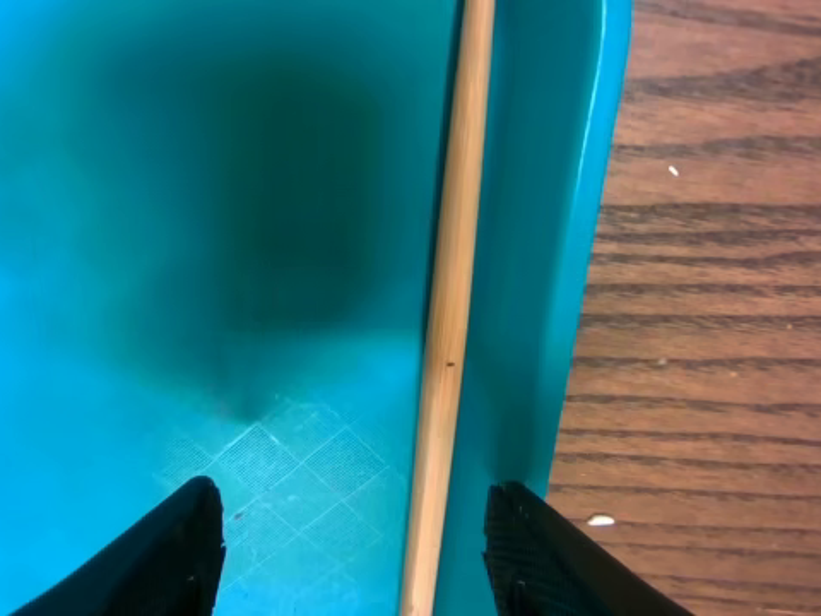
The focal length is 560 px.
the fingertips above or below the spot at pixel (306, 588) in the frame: Above.
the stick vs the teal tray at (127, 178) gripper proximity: The stick.
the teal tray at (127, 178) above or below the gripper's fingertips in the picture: Above.
